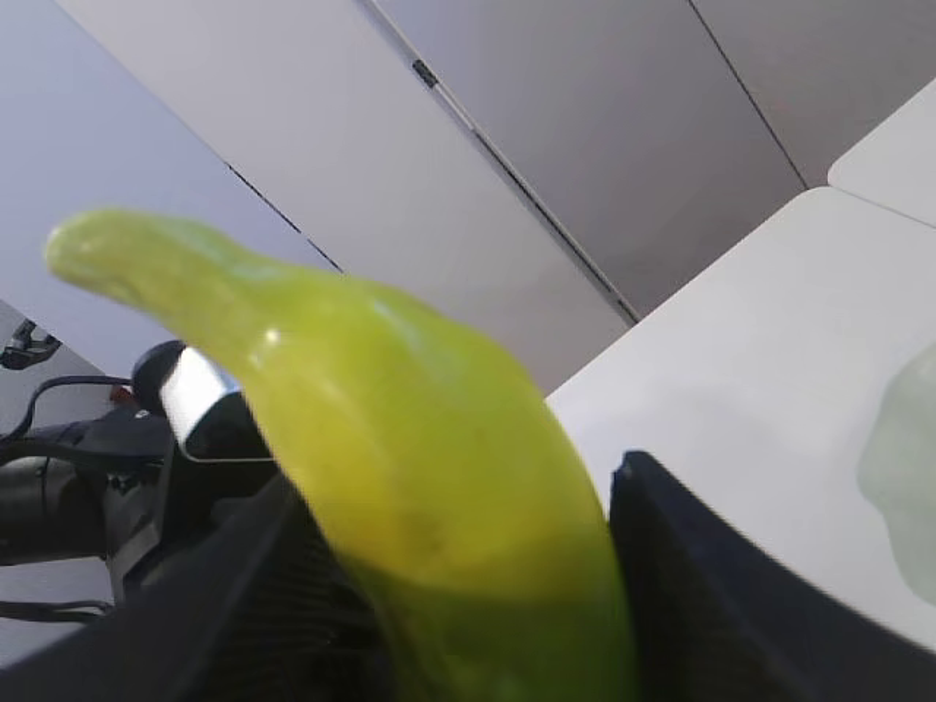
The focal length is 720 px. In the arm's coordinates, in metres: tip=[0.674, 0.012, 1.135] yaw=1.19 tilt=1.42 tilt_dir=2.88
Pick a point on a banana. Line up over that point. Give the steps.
Banana: pixel (426, 470)
Where the gripper would land: (464, 473)
Offset right in the picture ≈ 0.009 m, ignoring height (the point only appears left of the landing spot because of the viewpoint)
Offset up in the picture ≈ -0.020 m
Picture right, in the arm's axes = (cos(yaw), sin(yaw)) = (cos(1.19), sin(1.19)) = (0.372, 0.928)
Picture up, in the arm's axes = (-sin(yaw), cos(yaw)) = (-0.928, 0.372)
Move = offset right * picture right + offset up * picture up = 0.009 * (0.372, 0.928) + (-0.020) * (-0.928, 0.372) = (0.022, 0.001) m
New position = tip + move = (0.674, 0.012) + (0.022, 0.001) = (0.696, 0.013) m
Length of the move = sqrt(0.022^2 + 0.001^2) = 0.022 m
Lined up before the move (within 0.02 m)? 0.022 >= 0.02, so no
